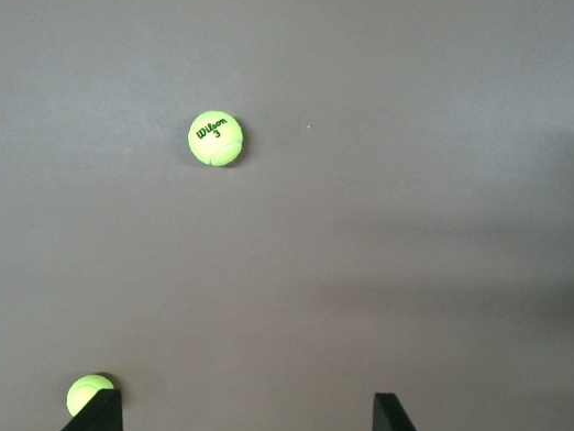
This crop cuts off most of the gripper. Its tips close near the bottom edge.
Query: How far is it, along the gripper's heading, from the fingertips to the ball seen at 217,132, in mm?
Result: 375
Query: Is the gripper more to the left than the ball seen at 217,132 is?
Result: No
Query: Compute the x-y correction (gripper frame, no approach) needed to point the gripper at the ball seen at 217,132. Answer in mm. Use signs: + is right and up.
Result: [-61, 181]
